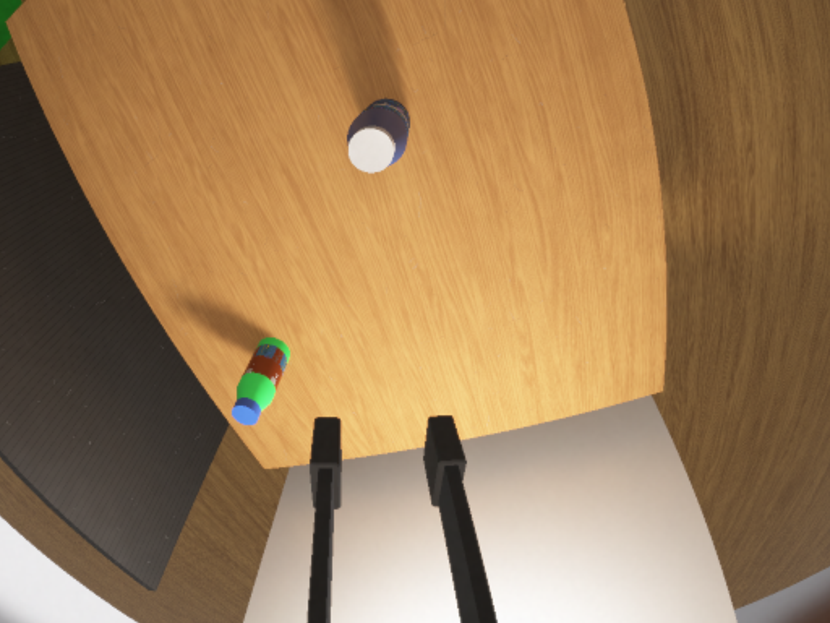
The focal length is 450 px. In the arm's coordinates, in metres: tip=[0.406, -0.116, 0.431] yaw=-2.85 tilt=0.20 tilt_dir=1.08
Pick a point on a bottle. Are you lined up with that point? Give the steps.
Bottle: at (375, 140)
Going straight down, the gripper lands at: (412, 173)
Error right in the picture ≈ -0.024 m
Error up in the picture ≈ 0.057 m
Picture right, in the arm's axes = (cos(yaw), sin(yaw)) = (cos(-2.85), sin(-2.85)) = (-0.958, -0.287)
Picture up, in the arm's axes = (-sin(yaw), cos(yaw)) = (0.287, -0.958)
Move = error right · picture right + error up · picture up = -0.024 · (-0.958, -0.287) + 0.057 · (0.287, -0.958) = (0.039, -0.048) m
New position = tip + move = (0.406, -0.116) + (0.039, -0.048) = (0.445, -0.164) m
Distance to move = √(0.039² + (-0.048)²) = 0.062 m
Lined up (within 0.02 m)? 0.062 ≥ 0.02, so no
